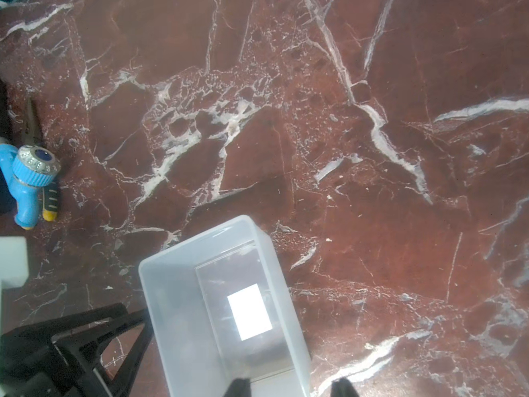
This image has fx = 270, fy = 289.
From the image, the width of the white label at [248, 308] is estimated at 3.5 centimeters.
The camera sees the white label at [248, 308] at a depth of 28.3 centimeters.
The translucent storage box at [227, 327] has a depth from the camera of 28.6 centimeters.
